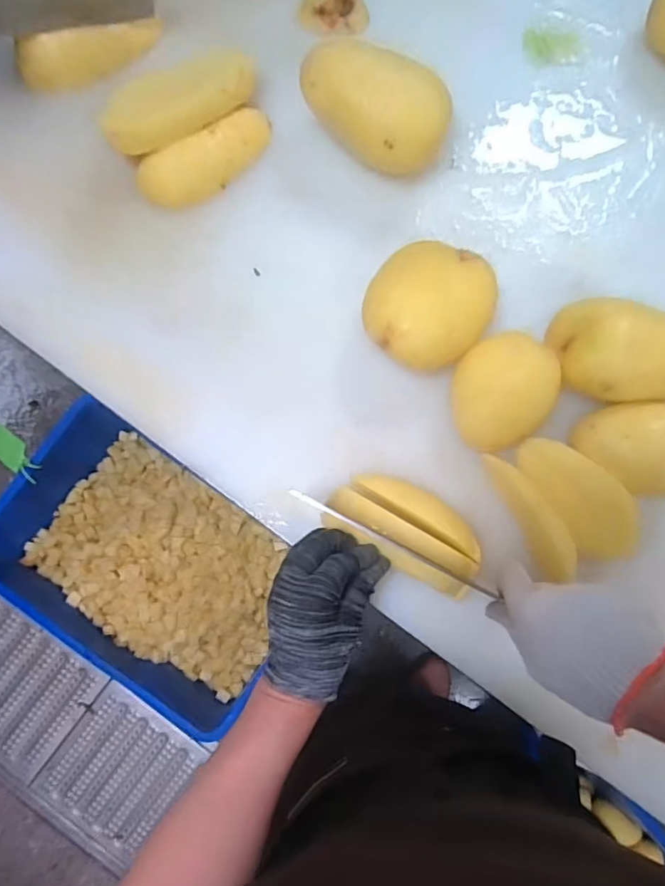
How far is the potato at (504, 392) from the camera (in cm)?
44.6
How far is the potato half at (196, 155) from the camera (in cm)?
46.1
